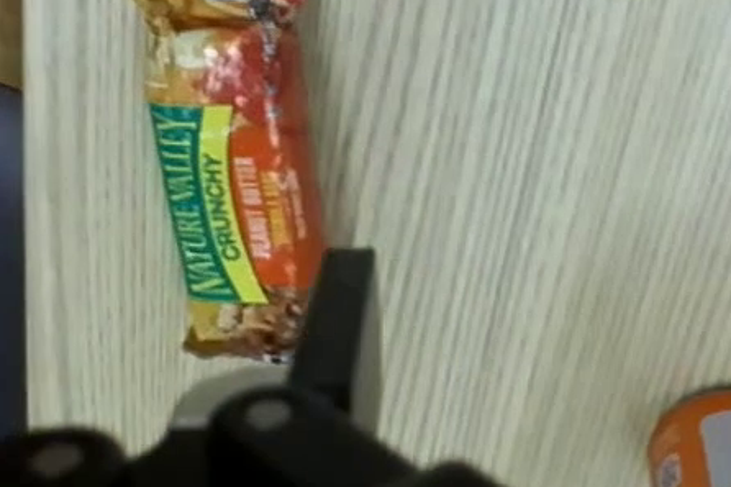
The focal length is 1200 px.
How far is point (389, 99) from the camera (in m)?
0.345
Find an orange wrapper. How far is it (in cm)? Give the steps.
Pixel: (228, 76)
Endpoints: (159, 165), (309, 151)
Size in pixels = √((309 - 159)² + (165 - 151)²) = 151 px
Actual size ≈ 4.1 cm
Depth = focal length × actual size / size in pixels = 1200 × 4.1 / 151 = 32.6 cm
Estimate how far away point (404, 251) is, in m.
0.371
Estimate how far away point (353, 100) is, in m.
0.345
